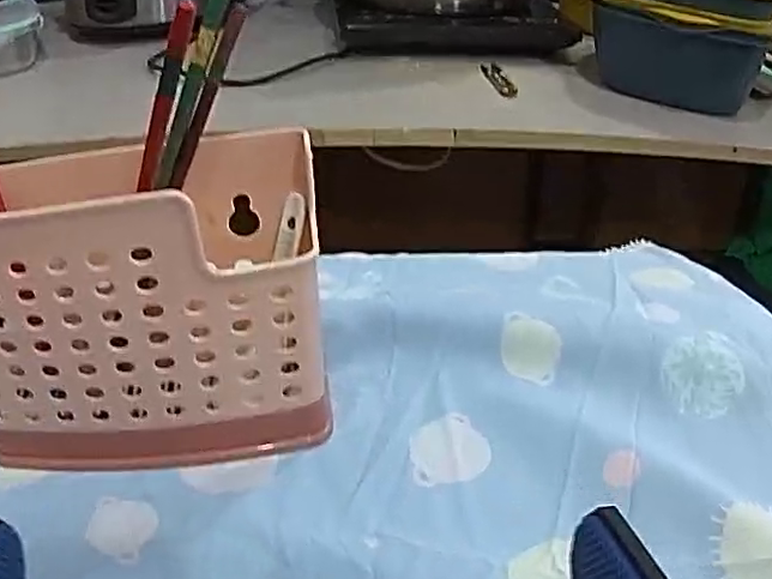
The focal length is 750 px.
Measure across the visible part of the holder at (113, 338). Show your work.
Physical size ≈ 16.0 cm
Edges: (105, 149), (142, 467)
Size in pixels = √((142 − 105)² + (467 − 149)²) = 320 px
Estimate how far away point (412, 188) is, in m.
0.784
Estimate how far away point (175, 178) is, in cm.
34.2
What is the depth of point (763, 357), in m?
0.368
